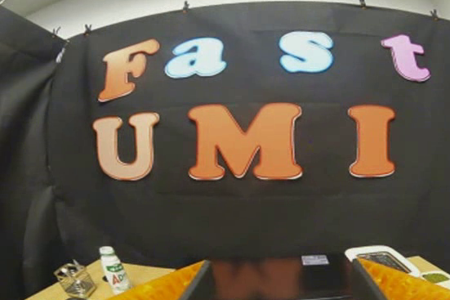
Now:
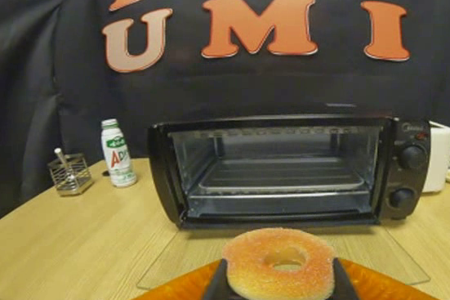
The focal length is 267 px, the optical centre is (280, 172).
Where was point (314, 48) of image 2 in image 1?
[298, 172]
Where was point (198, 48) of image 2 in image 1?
[185, 167]
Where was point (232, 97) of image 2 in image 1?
[219, 218]
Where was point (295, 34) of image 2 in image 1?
[280, 156]
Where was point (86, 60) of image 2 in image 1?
[79, 153]
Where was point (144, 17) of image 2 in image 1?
[131, 119]
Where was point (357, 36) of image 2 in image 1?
[342, 153]
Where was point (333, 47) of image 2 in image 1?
[318, 167]
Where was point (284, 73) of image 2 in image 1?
[271, 196]
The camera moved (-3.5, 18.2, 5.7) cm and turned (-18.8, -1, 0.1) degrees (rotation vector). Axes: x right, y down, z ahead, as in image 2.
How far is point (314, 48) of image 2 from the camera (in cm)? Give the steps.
Match in image 1: (298, 172)
Lens distortion: too large to triangulate
Estimated depth ≈ 82.1 cm
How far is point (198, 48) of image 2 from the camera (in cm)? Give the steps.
Match in image 1: (185, 167)
Lens distortion: too large to triangulate
Estimated depth ≈ 83.0 cm
